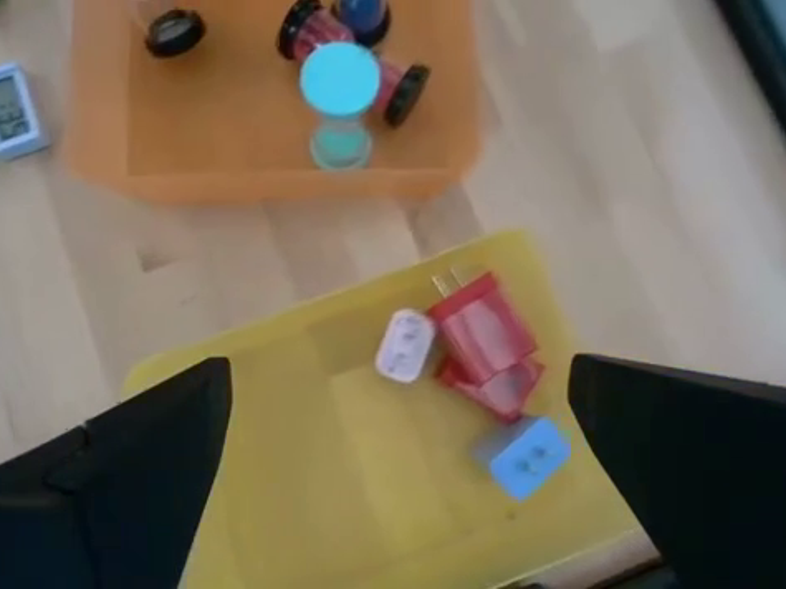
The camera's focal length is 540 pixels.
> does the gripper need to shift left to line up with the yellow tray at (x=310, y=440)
yep
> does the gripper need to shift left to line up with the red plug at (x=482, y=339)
nope
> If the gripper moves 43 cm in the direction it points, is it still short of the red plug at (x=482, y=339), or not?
nope
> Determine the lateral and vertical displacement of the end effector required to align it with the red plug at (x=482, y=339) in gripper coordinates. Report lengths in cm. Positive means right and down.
(6.4, 8.4)
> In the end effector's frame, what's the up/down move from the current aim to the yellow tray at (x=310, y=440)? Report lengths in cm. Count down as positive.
16.6
